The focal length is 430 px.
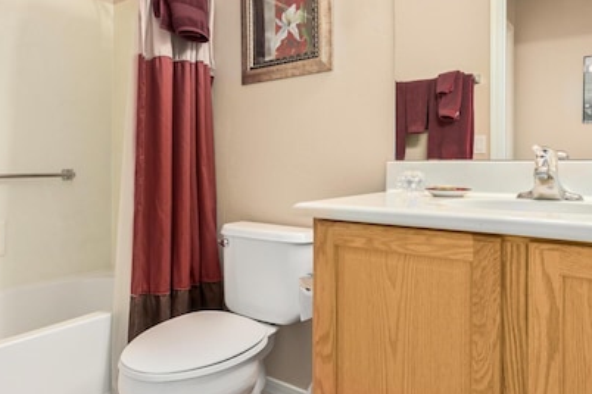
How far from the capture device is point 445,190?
50.5 inches

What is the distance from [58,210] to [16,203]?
7.6 inches

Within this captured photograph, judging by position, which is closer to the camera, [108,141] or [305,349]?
[305,349]

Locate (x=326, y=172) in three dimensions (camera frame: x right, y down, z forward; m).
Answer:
(0.11, -0.09, 1.61)

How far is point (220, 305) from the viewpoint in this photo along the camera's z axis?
6.07 ft

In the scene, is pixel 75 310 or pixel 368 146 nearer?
pixel 368 146

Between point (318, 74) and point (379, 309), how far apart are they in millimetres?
954

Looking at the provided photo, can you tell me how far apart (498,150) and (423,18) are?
1.59 feet

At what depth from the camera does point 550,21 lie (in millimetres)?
1224

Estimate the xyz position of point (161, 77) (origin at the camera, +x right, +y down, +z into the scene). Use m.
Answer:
(-0.52, -0.46, 1.59)

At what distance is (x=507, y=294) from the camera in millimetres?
809

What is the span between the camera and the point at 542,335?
777mm

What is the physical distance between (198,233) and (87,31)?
4.21 ft

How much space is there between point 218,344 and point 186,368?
0.45 feet

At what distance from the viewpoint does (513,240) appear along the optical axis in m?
0.80

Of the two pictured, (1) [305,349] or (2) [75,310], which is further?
(2) [75,310]

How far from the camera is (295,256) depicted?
1476 millimetres

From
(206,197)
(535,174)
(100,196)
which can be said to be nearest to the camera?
(535,174)

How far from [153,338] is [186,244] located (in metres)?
0.43

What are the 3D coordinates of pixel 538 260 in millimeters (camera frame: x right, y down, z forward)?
(414, 107, 775)

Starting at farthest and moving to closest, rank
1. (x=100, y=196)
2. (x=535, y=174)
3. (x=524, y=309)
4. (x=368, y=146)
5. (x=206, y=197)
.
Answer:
1. (x=100, y=196)
2. (x=206, y=197)
3. (x=368, y=146)
4. (x=535, y=174)
5. (x=524, y=309)

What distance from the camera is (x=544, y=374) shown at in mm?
779

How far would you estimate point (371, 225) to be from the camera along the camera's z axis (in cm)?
94
